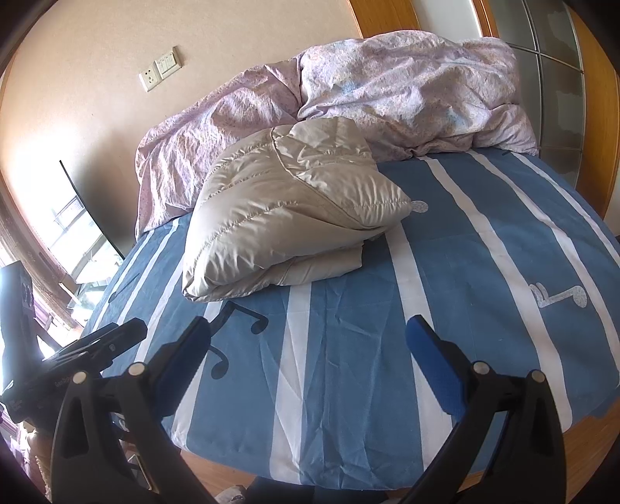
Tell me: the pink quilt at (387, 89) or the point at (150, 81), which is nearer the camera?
The pink quilt at (387, 89)
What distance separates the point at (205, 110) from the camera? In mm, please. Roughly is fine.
Around 505 mm
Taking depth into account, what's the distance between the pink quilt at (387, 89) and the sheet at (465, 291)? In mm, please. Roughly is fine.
Around 398 mm
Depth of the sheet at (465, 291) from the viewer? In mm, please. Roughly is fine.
Around 216 mm
